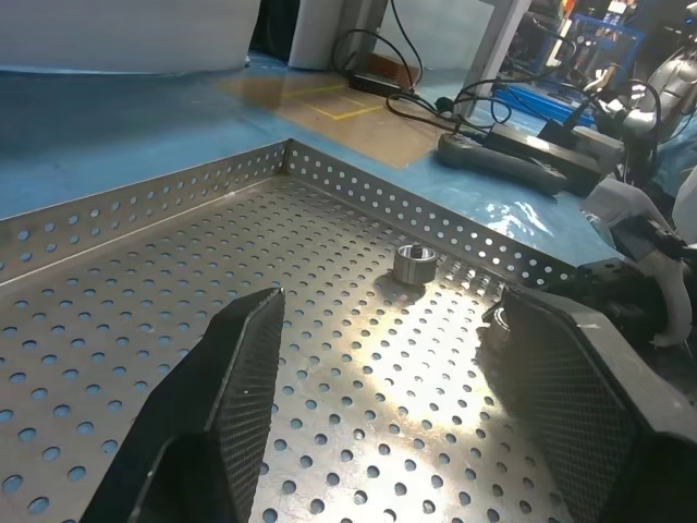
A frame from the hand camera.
Q1. Depth-wise, the spot at <131, 280> or the roller seen at <414, 263>: which comes first?
A1. spot at <131, 280>

Q2. Depth-wise, the spot at <602, 398> or the spot at <357, 260>: which comes first?
A2. spot at <602, 398>

Q3. Depth-wise, the spot at <123, 329> or the spot at <501, 141>: which comes first?
A3. spot at <123, 329>

Q4. Depth-wise, the spot at <11, 338> or the spot at <193, 243>: which comes first?
A4. spot at <11, 338>

